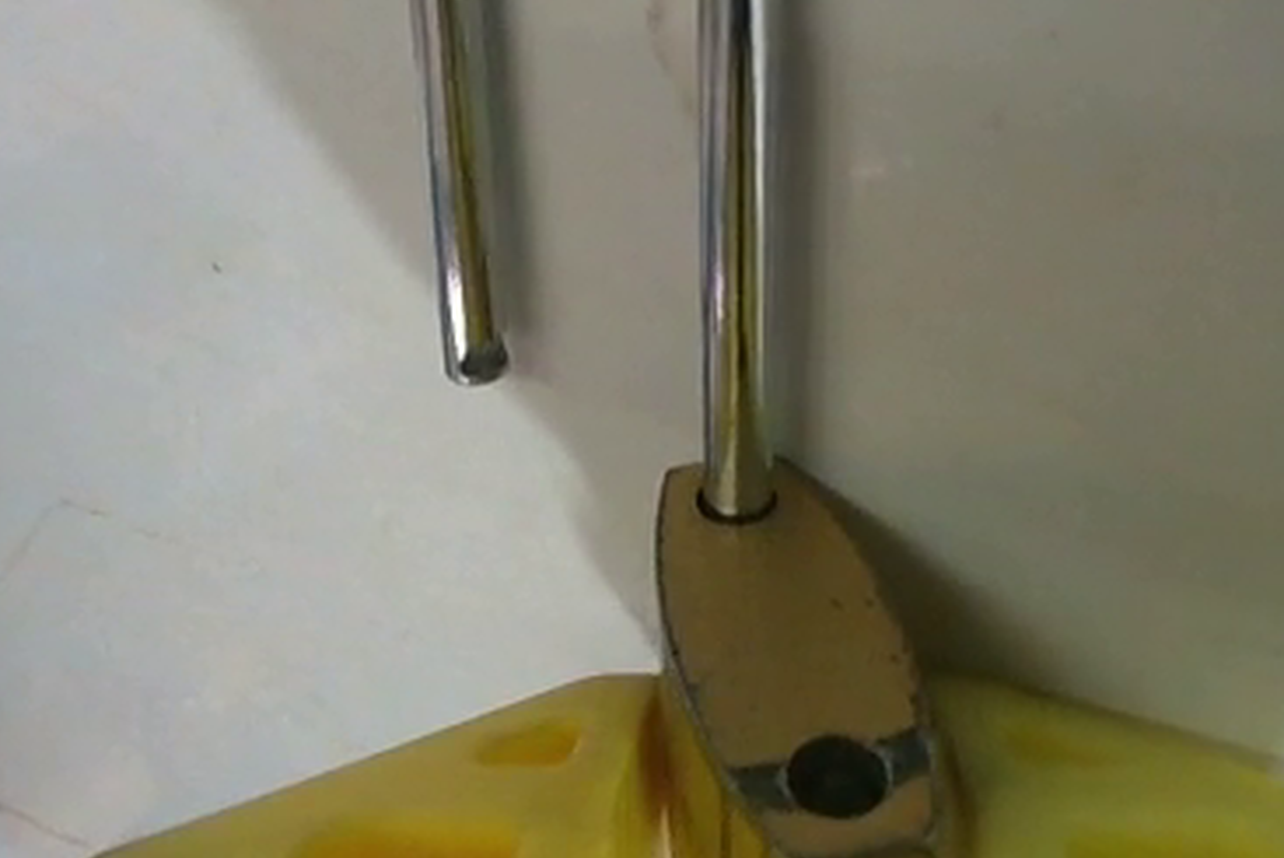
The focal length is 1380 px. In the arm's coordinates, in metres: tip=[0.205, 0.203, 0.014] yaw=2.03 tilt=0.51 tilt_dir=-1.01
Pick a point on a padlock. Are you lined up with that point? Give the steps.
Padlock: pixel (799, 705)
Going straight down, the gripper lands at: (803, 741)
Error right in the image ≈ 0.006 m
Error up in the image ≈ 0.019 m
Image right, in the arm's axes = (cos(yaw), sin(yaw)) = (cos(2.03), sin(2.03)) = (-0.443, 0.896)
Image up, in the arm's axes = (-sin(yaw), cos(yaw)) = (-0.896, -0.443)
Move = error right · image right + error up · image up = 0.006 · (-0.443, 0.896) + 0.019 · (-0.896, -0.443) = (-0.020, -0.003) m
Target = tip + move = (0.205, 0.203) + (-0.020, -0.003) = (0.185, 0.200) m
Distance to move = √((-0.020)² + (-0.003)²) = 0.02022 m
Lined up (within 0.02 m)? 0.02022 ≥ 0.02, so no
